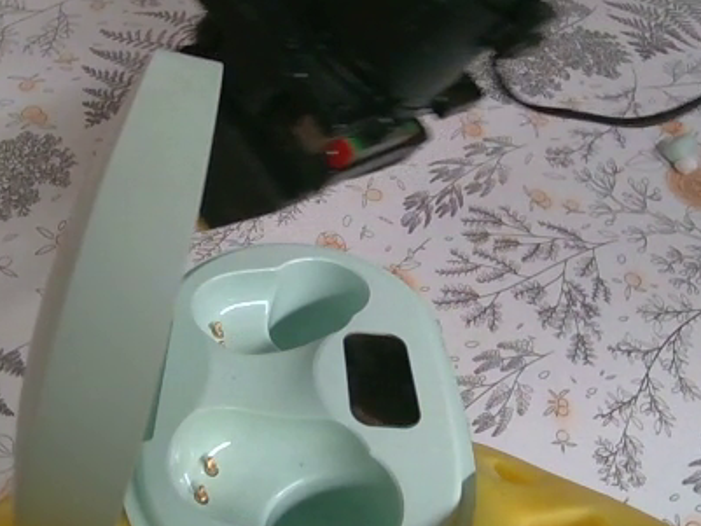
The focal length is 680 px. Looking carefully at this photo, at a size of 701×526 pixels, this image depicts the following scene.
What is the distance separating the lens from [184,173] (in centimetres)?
6.3

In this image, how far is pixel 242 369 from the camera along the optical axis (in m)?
0.084

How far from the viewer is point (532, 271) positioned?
38.0 centimetres

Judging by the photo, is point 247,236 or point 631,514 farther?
point 247,236

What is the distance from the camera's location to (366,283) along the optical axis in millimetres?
100

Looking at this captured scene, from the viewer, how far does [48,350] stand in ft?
0.178

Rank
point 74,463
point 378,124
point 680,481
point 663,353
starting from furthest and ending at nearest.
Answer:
point 663,353, point 680,481, point 378,124, point 74,463

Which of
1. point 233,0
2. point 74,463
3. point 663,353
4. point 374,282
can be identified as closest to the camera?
point 74,463

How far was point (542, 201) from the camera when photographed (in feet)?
1.346

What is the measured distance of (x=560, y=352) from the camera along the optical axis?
0.354 m

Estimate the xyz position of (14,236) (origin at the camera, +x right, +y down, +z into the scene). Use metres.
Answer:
(-0.172, -0.013, 0.334)

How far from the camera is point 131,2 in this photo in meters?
0.453

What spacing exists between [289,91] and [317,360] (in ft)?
0.350

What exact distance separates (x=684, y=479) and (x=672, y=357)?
0.209 feet

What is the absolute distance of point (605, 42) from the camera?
513 millimetres

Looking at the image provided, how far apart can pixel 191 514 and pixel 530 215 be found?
0.359 metres

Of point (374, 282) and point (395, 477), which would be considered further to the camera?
point (374, 282)

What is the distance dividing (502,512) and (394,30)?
0.443 feet

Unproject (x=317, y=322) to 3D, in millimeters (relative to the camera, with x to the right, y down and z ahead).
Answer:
(-5, 9, 103)

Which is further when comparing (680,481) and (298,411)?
(680,481)

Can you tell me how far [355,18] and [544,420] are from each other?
0.734 ft

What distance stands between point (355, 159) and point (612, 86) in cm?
35.8

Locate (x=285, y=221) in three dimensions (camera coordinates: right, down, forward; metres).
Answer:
(-0.036, -0.023, 0.369)
